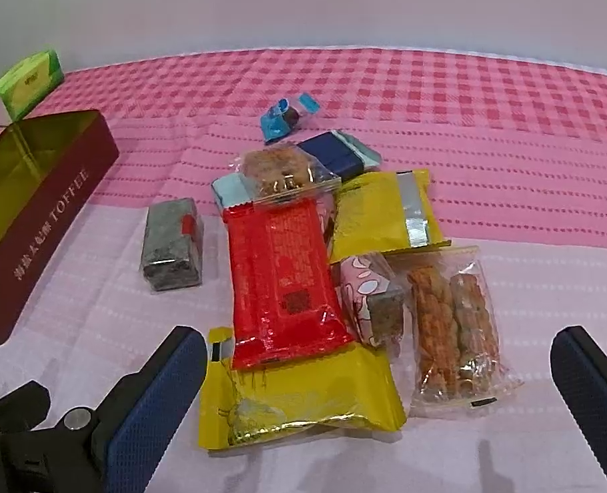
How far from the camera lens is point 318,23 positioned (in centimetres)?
46.6

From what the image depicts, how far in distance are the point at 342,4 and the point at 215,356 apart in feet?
1.405

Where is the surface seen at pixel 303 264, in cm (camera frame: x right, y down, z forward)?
(0.0, 1.0, 22.2)

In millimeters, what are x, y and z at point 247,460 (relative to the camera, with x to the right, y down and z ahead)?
(-32, 108, 187)

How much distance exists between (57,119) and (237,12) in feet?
0.885

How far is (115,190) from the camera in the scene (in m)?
0.349

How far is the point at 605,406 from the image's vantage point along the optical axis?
63 millimetres

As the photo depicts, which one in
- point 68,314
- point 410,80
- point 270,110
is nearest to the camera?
point 68,314

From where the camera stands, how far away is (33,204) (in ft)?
0.927

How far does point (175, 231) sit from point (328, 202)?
104 millimetres

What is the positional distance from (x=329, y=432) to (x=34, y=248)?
10.52 inches

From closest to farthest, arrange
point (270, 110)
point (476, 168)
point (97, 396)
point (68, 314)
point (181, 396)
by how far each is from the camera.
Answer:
point (181, 396) < point (97, 396) < point (68, 314) < point (476, 168) < point (270, 110)

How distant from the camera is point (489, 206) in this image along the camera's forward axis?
0.885 feet

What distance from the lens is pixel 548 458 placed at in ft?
0.513

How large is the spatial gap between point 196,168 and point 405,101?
208 millimetres

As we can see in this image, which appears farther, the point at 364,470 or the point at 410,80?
the point at 410,80

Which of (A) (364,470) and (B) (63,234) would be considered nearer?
(A) (364,470)

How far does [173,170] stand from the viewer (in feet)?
1.140

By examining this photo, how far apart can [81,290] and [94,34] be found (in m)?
0.493

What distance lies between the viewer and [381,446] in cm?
18.2

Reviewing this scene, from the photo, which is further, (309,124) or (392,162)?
(309,124)

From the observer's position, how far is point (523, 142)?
0.310 meters

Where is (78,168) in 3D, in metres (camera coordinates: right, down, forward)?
(-0.210, -0.065, 0.332)
